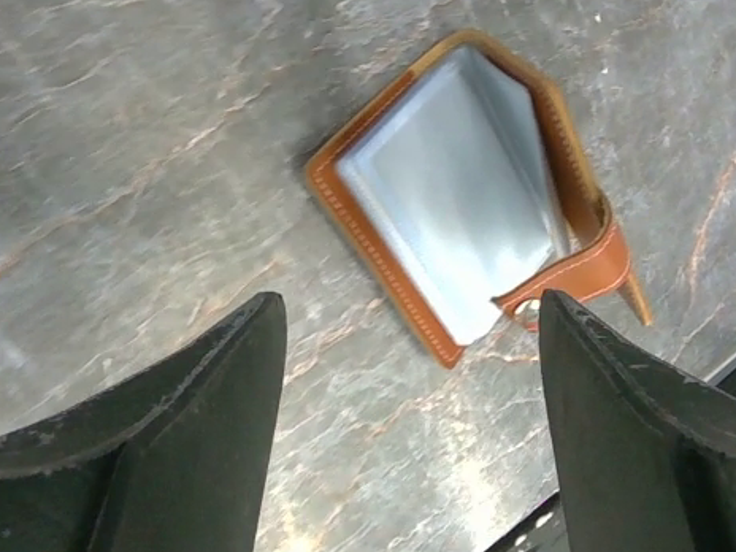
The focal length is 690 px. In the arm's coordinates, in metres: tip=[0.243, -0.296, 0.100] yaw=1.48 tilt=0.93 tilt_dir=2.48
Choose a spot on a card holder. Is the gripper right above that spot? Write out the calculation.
Card holder: pixel (456, 189)
Where the gripper would land: (246, 249)
Error right in the image ≈ 0.084 m
Error up in the image ≈ 0.015 m
Image right, in the arm's axes = (cos(yaw), sin(yaw)) = (cos(1.48), sin(1.48)) = (0.091, 0.996)
Image up, in the arm's axes = (-sin(yaw), cos(yaw)) = (-0.996, 0.091)
Move = error right × image right + error up × image up = 0.084 × (0.091, 0.996) + 0.015 × (-0.996, 0.091) = (-0.007, 0.085) m
Goal = tip + move = (0.243, -0.296) + (-0.007, 0.085) = (0.236, -0.211) m
Distance to move = √((-0.007)² + 0.085²) = 0.085 m
Lined up (within 0.02 m)? 0.085 ≥ 0.02, so no
